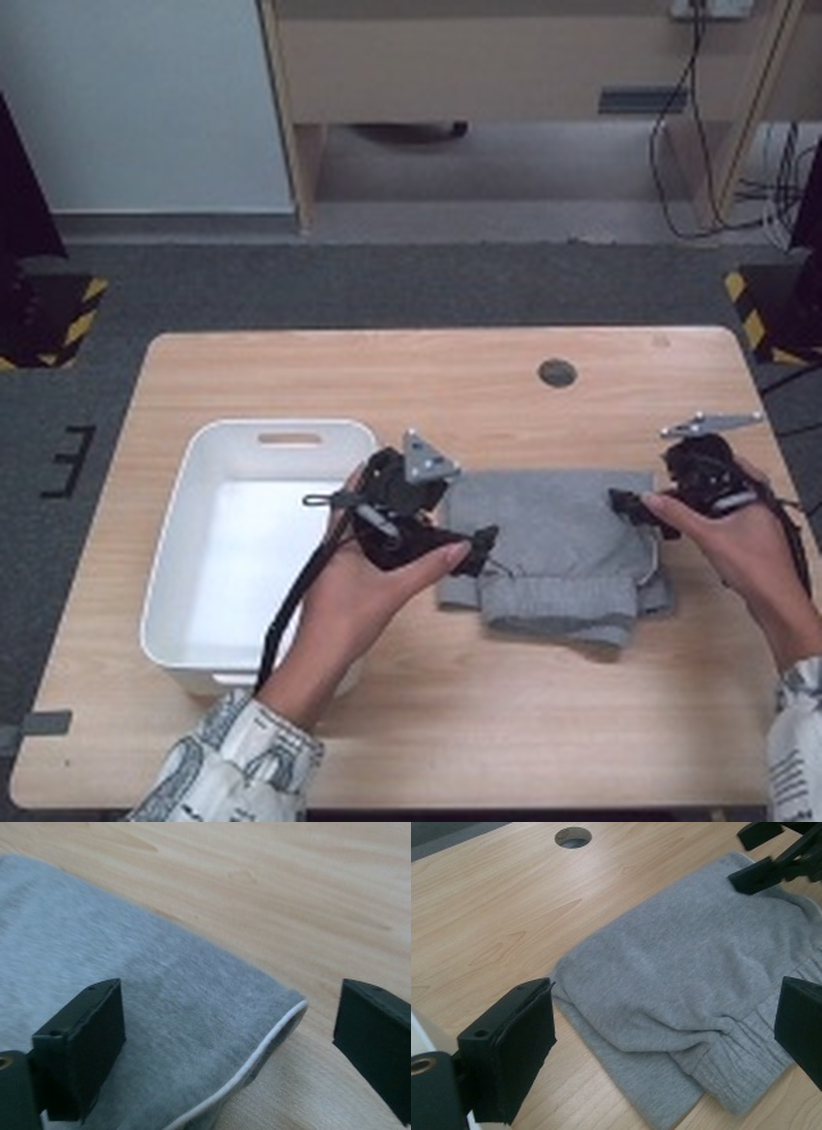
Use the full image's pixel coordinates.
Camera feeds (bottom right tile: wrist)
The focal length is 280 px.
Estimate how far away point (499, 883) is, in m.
0.32
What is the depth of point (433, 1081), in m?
0.06
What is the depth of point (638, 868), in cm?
34.3
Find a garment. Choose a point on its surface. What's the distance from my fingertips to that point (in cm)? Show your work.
Where the fingertips would meet: pixel (658, 994), depth: about 11.4 cm
Garment: pixel (701, 995), depth: about 21.5 cm
Forward = object depth - fingertip depth = 21.5 - 11.4 = 10.1 cm
Right of the fingertips: about 4.2 cm
Down from the fingertips: about 0.8 cm
Total distance = sqrt(forward^2 + right^2 + down^2) = sqrt(10.1^2 + 4.2^2 + 0.8^2) = 11.0 cm
